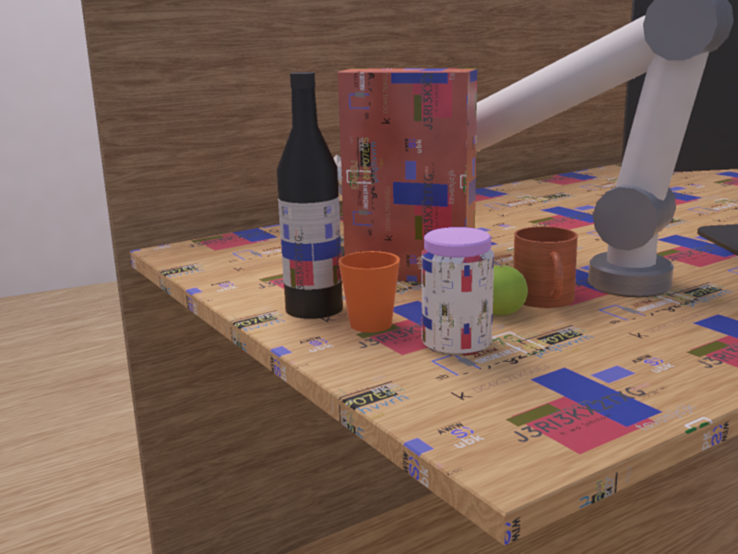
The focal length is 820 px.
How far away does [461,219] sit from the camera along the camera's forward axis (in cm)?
112.1

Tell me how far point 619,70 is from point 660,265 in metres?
0.263

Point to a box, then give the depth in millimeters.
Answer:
(406,158), 1122 millimeters

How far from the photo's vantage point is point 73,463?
2.152 m

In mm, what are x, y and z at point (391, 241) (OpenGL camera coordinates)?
(32, 50, -1167)

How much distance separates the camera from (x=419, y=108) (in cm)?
109.4

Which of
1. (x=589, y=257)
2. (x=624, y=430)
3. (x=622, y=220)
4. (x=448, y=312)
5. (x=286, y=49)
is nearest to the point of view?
(x=624, y=430)

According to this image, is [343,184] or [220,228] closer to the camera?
[343,184]

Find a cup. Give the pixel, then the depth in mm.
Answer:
[370,289], 971 mm

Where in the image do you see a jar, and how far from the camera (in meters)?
[457,291], 0.892 meters

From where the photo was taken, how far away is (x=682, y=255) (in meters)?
1.261

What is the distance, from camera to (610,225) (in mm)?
1081

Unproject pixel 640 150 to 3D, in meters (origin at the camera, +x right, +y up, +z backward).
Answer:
(0.345, 0.161, -1.046)

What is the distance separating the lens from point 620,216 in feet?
3.509

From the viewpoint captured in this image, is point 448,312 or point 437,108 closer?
point 448,312

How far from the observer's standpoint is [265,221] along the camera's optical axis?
154.9cm

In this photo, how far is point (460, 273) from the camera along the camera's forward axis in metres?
0.886

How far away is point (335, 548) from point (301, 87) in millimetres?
1146

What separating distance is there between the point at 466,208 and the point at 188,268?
0.444 metres

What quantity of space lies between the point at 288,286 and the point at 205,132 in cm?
51.0

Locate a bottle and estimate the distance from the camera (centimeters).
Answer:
[309, 211], 100.1 centimeters
